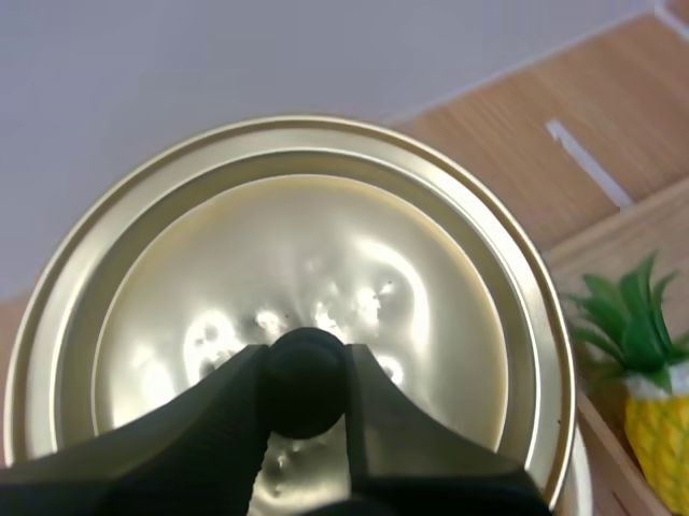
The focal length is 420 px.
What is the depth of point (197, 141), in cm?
15.4
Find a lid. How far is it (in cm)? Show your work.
Position in the image: (269, 226)
Opposite edges: (41, 279), (562, 321)
Span in the image = sqrt((562 - 41)^2 + (321 - 279)^2) = 523 px
Actual span: about 17.7 cm
Distance from the camera = focal length * actual span / span in the image = 420 * 17.7 / 523 = 14.2 cm
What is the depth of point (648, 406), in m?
0.204
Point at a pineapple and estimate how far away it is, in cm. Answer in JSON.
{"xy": [622, 323], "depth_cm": 20.8}
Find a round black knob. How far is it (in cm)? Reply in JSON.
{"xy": [303, 378], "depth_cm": 11.4}
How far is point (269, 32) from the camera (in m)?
0.378
